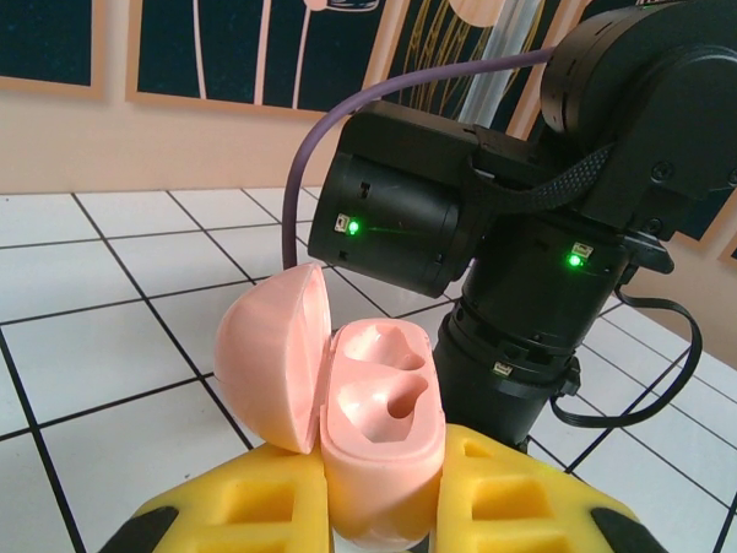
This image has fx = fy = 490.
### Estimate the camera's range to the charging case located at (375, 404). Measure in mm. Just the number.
86

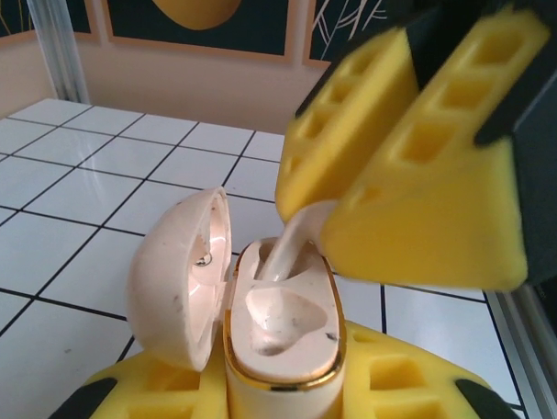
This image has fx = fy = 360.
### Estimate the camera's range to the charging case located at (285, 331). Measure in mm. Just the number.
71

